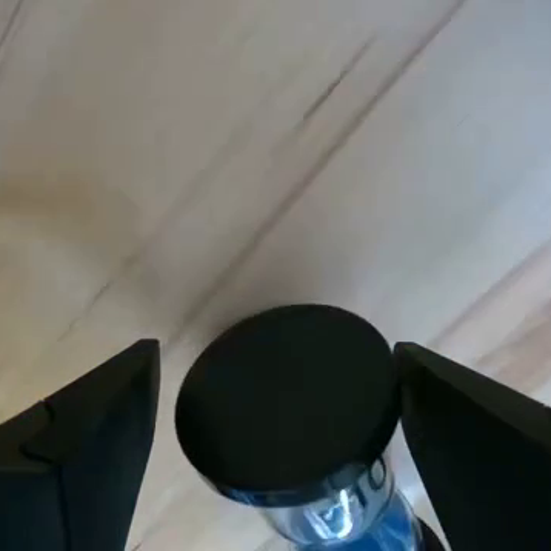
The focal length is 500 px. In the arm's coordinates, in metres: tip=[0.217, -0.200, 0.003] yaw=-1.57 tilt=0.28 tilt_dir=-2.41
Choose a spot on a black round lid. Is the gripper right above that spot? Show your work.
Black round lid: pixel (285, 410)
Spot straight below the gripper: (278, 362)
Error right in the picture ~ -0.003 m
Error up in the picture ~ 0.000 m
Picture right, in the arm's axes = (cos(yaw), sin(yaw)) = (cos(-1.57), sin(-1.57)) = (0.001, -1.000)
Picture up, in the arm's axes = (-sin(yaw), cos(yaw)) = (1.000, 0.001)
Move = error right * picture right + error up * picture up = -0.003 * (0.001, -1.000) + 0.000 * (1.000, 0.001) = (0.000, 0.003) m
New position = tip + move = (0.217, -0.200) + (0.000, 0.003) = (0.217, -0.197) m
Length of the move = sqrt(0.000**2 + 0.003**2) = 0.003 m
Lined up (within 0.02 m)? 0.003 < 0.02, so yes
